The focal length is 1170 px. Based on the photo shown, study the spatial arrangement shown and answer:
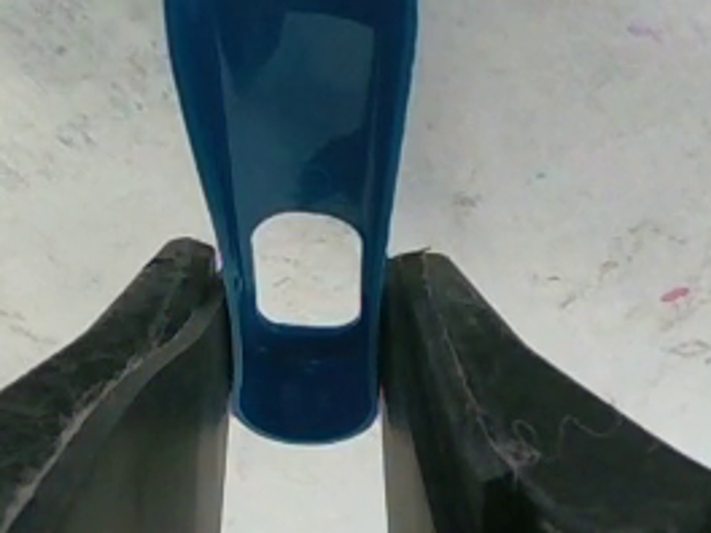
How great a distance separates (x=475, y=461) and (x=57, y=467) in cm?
2.8

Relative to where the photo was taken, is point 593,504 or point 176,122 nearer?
point 593,504

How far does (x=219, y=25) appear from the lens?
0.10 meters

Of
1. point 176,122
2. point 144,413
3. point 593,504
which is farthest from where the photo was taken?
point 176,122

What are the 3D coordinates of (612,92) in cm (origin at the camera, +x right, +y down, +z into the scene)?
(3.9, -2.7, 17.8)

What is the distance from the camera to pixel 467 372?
10.0 centimetres

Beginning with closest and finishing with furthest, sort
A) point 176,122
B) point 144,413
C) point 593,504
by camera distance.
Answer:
point 593,504 → point 144,413 → point 176,122

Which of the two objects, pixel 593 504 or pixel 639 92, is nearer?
pixel 593 504

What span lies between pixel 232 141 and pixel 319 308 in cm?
6.7

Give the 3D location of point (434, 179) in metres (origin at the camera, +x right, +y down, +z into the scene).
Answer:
(0.013, -0.014, 0.188)

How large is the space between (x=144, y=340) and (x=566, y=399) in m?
0.04

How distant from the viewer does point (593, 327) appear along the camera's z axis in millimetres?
228

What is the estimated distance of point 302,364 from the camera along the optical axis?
13.7cm

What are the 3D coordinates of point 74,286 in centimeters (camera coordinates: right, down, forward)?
(-4.8, 0.3, 19.8)

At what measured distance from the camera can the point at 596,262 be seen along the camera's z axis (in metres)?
0.21

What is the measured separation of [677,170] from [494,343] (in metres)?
0.10

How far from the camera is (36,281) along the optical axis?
0.643 feet

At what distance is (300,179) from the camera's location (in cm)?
11.7

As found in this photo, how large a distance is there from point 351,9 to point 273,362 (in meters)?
0.05

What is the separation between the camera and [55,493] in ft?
0.23

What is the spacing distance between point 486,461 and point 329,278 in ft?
0.30

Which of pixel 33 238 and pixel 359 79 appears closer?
pixel 359 79

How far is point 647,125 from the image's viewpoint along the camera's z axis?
0.18 m
